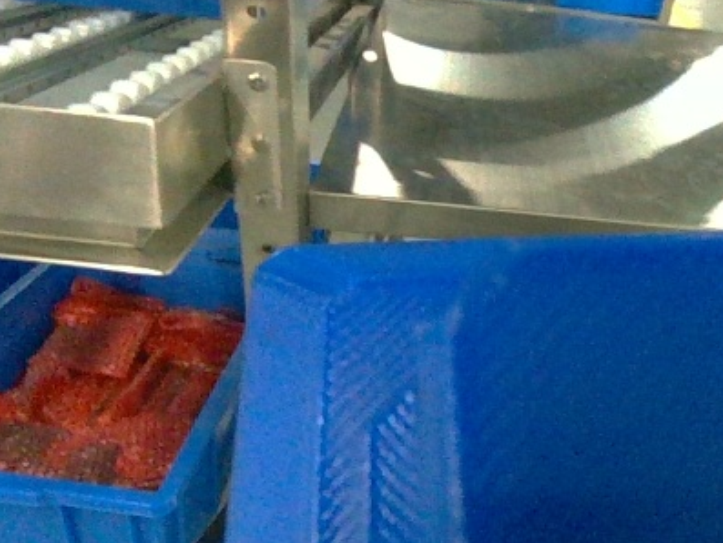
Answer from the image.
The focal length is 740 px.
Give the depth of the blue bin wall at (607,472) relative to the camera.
2.4 in.
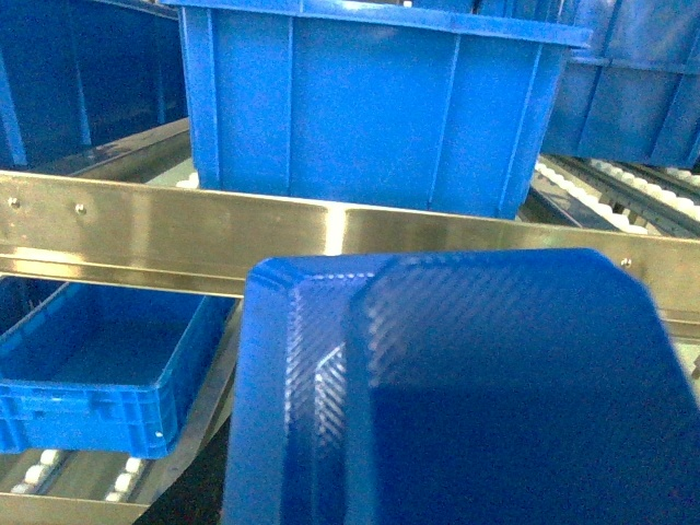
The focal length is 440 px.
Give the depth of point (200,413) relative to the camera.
32.7 in.
